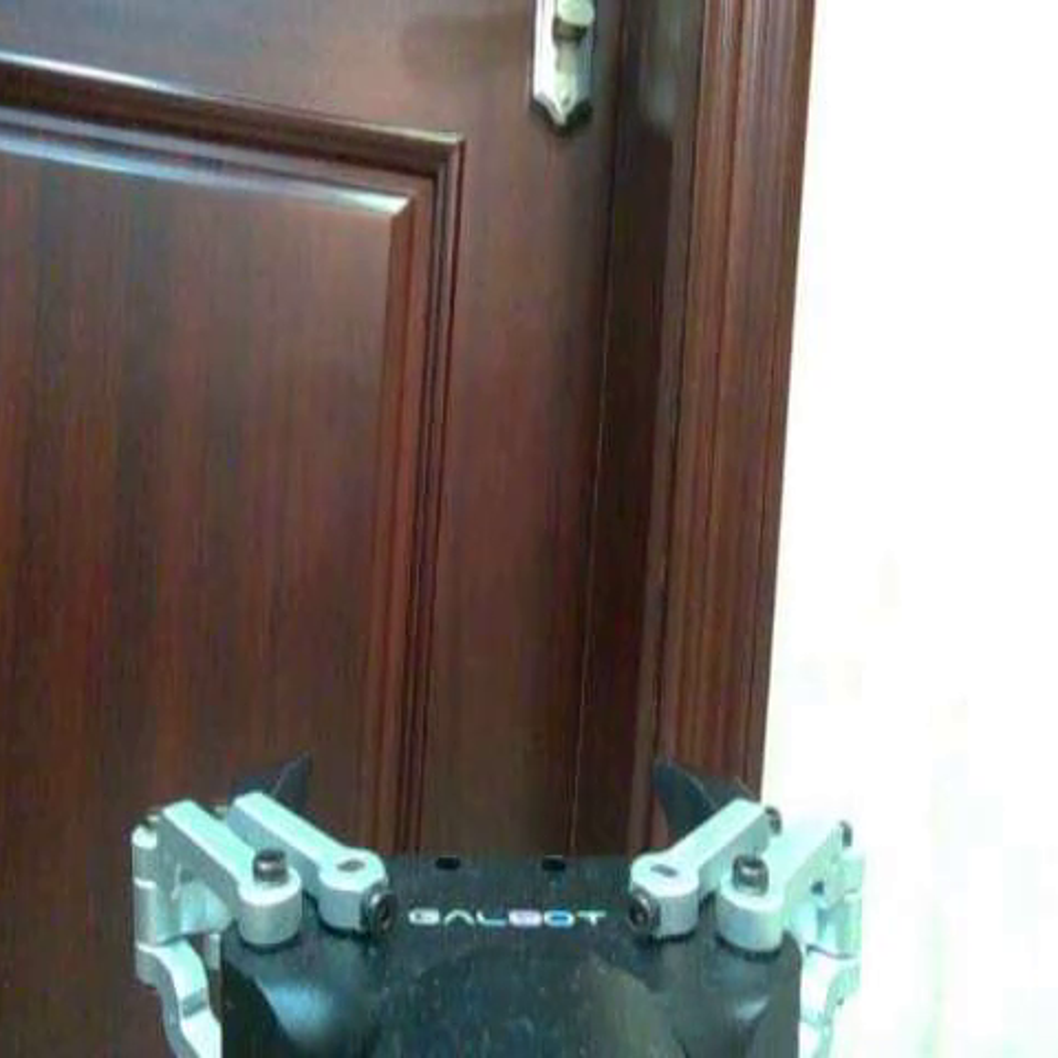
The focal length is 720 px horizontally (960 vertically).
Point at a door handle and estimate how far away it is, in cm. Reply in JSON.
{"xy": [563, 56], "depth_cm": 51.7}
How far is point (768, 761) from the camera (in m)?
0.457
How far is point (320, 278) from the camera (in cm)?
50.6
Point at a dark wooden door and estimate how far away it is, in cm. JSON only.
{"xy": [109, 486], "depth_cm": 48.7}
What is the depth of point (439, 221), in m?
0.517
